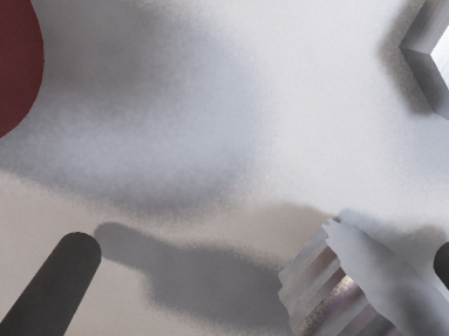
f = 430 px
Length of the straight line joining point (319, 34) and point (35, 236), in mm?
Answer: Close to 88 mm.
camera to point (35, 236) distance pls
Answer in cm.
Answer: Point (35, 236) sits about 11.5 cm away.
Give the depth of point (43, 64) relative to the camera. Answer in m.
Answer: Roughly 0.098 m from the viewpoint.
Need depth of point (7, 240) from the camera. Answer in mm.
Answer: Point (7, 240) sits about 116 mm away.
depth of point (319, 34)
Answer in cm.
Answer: I'd estimate 9.6 cm.
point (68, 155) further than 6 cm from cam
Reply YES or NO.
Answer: YES
